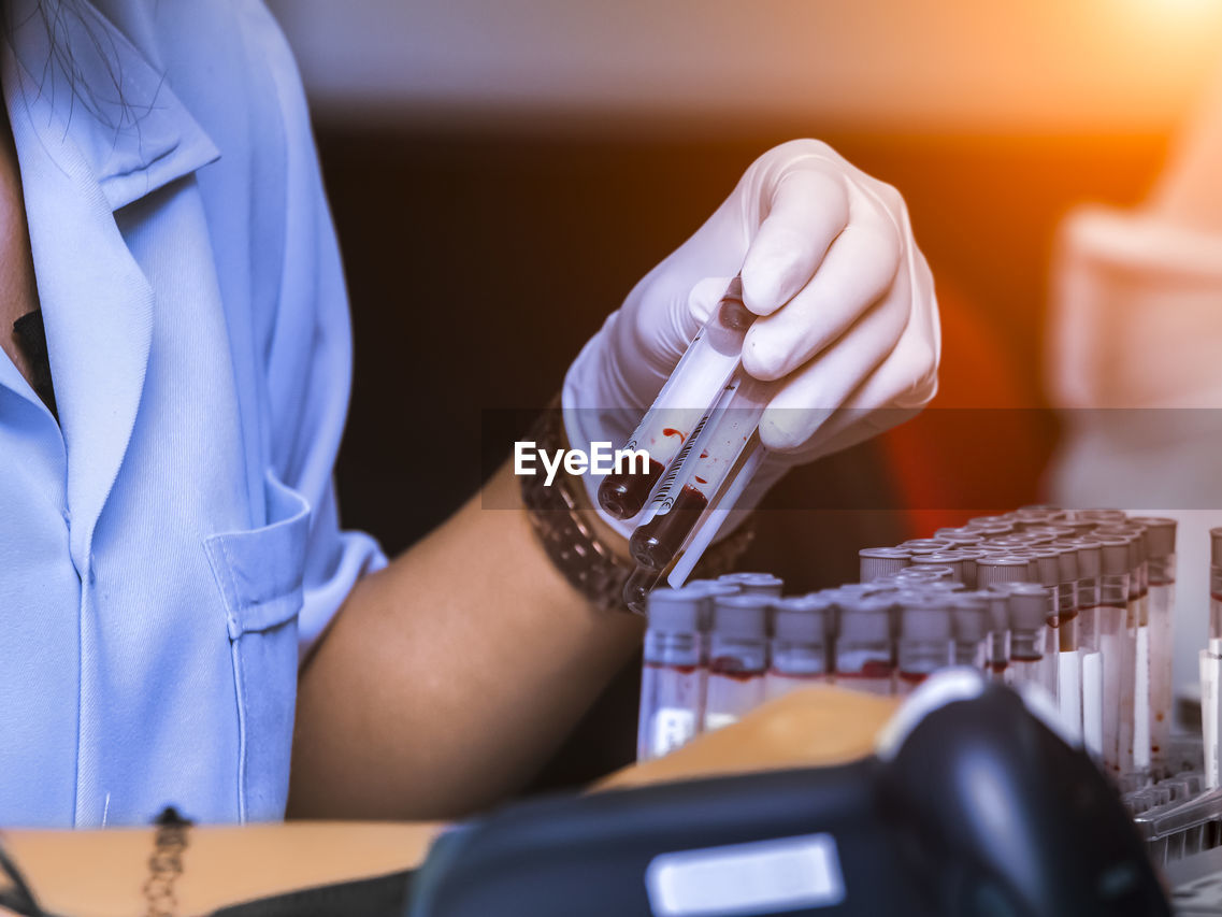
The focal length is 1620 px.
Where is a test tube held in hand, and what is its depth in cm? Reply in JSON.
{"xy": [679, 405], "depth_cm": 47.7}
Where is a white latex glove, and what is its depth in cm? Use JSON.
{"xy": [800, 300], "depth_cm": 48.0}
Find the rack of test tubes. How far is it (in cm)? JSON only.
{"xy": [1039, 638], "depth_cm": 44.2}
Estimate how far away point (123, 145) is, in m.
0.527
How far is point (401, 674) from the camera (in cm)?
59.3
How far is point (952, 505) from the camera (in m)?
0.519
